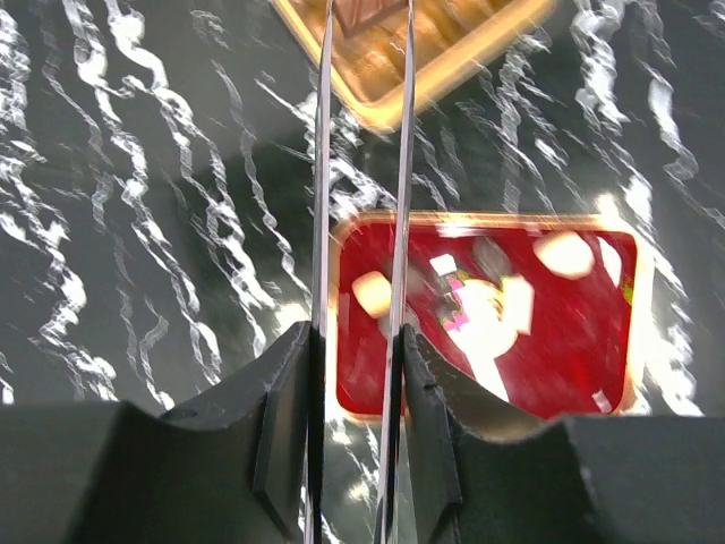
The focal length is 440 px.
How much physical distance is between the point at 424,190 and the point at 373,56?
111 mm

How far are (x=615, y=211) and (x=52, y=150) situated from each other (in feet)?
1.532

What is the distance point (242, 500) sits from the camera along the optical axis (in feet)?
0.205

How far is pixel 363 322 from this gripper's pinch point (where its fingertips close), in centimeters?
21.9

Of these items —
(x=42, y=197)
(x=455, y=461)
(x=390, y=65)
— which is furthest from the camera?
(x=42, y=197)

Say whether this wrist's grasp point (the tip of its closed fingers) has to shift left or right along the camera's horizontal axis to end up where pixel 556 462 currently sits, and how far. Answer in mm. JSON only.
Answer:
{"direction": "right", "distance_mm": 19}

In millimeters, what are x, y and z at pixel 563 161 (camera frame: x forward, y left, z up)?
(348, -158, 91)

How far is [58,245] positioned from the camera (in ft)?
1.239

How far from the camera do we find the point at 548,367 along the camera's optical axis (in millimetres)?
365

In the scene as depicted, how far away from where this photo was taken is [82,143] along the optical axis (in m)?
0.366

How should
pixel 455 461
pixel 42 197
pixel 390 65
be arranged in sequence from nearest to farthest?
pixel 455 461 → pixel 390 65 → pixel 42 197

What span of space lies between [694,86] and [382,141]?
0.799ft

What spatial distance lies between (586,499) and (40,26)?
0.482m

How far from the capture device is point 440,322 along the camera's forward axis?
364 millimetres

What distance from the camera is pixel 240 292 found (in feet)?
1.226

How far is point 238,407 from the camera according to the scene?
0.077m

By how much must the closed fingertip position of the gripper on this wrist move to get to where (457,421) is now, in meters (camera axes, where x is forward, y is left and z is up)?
(-0.080, -0.016, -0.003)

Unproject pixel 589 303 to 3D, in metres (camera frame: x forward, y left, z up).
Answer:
(0.356, -0.183, -0.022)

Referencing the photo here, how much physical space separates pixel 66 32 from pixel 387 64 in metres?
0.264

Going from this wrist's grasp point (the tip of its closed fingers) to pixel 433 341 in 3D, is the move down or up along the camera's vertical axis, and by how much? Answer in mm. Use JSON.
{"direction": "down", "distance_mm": 35}

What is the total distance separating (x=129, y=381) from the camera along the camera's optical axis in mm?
388

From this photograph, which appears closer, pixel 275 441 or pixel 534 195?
pixel 275 441

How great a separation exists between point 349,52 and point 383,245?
0.151 metres

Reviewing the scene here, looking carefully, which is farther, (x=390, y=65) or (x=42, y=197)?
(x=42, y=197)

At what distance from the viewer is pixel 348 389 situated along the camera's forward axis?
1.227 feet

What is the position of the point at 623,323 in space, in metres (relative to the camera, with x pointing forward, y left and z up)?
(0.356, -0.211, -0.039)
